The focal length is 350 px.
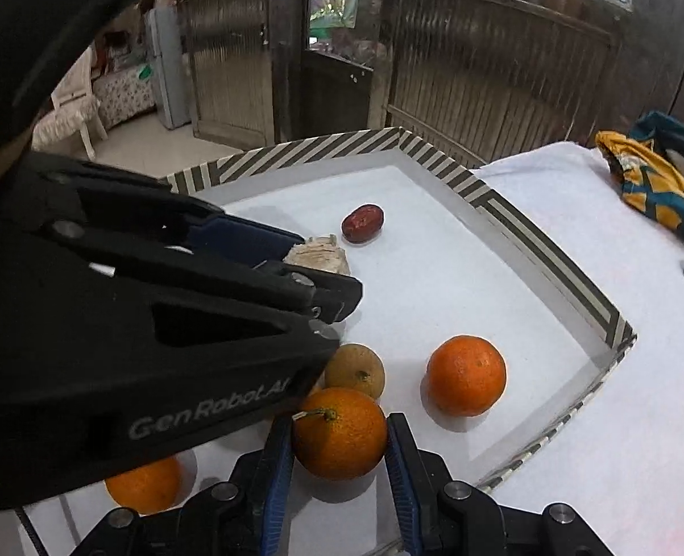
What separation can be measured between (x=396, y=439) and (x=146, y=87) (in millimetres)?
3351

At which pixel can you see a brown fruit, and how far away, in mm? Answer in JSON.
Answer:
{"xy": [355, 369], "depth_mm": 127}

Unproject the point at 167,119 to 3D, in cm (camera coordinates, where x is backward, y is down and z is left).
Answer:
(-220.0, -123.6, 126.3)

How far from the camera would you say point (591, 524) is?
0.333 ft

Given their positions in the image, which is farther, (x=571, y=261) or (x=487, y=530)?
(x=571, y=261)

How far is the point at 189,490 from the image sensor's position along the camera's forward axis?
109mm

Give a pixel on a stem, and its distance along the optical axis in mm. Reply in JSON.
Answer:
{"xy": [330, 413], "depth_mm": 101}

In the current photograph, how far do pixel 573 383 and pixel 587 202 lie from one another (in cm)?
24.7

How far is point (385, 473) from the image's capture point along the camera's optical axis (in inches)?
4.73

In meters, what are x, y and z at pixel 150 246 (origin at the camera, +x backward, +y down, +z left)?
(-0.060, -0.007, 0.036)

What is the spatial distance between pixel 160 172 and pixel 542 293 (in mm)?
2148

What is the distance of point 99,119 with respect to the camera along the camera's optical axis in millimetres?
2193

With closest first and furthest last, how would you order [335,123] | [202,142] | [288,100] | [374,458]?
[374,458] → [335,123] → [288,100] → [202,142]

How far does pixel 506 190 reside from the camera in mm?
286

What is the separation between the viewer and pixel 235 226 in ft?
0.409

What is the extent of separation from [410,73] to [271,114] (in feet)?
3.409

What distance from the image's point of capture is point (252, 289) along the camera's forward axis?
71 millimetres

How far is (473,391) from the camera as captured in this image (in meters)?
0.122

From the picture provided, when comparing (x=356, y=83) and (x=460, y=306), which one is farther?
(x=356, y=83)
